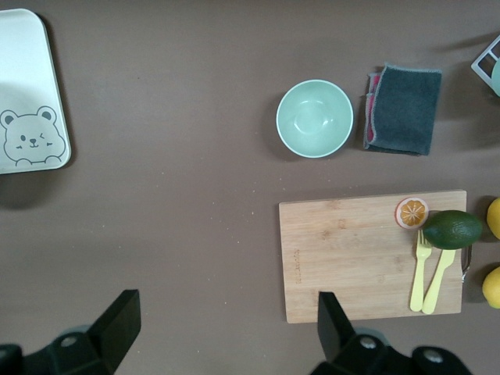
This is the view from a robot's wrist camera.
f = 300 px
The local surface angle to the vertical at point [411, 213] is 89°.
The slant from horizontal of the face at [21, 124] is 1°.
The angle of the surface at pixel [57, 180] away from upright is 90°.
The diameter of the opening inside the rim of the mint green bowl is 110 millimetres.
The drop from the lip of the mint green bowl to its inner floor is 40 millimetres.
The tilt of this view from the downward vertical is 10°.
